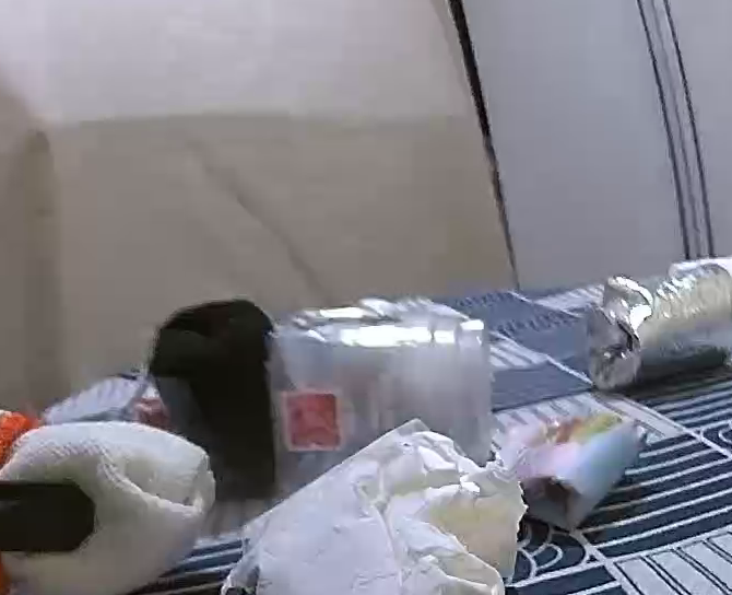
* **the spot at pixel (345, 137) vs the spot at pixel (175, 488) nearer:** The spot at pixel (175, 488)
* **the spot at pixel (162, 266) vs the spot at pixel (536, 104) nearer:** The spot at pixel (162, 266)
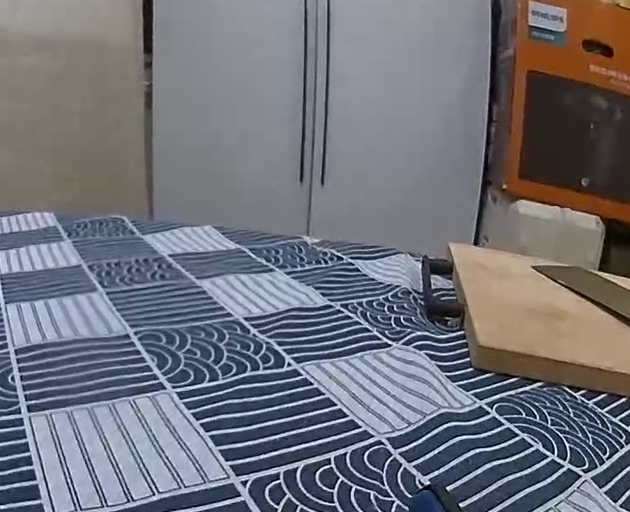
* **the spot at pixel (585, 392) vs the spot at pixel (247, 4) nearer:** The spot at pixel (585, 392)
* **the spot at pixel (67, 344) vs the spot at pixel (479, 112) nearer:** The spot at pixel (67, 344)
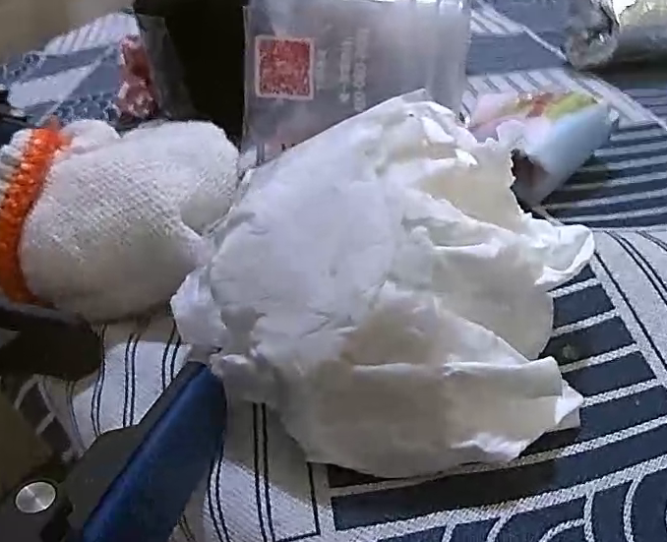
* **the spot at pixel (560, 194) vs the spot at pixel (299, 305) nearer:** The spot at pixel (299, 305)
* **the spot at pixel (439, 331) vs the spot at pixel (581, 39) nearer:** The spot at pixel (439, 331)
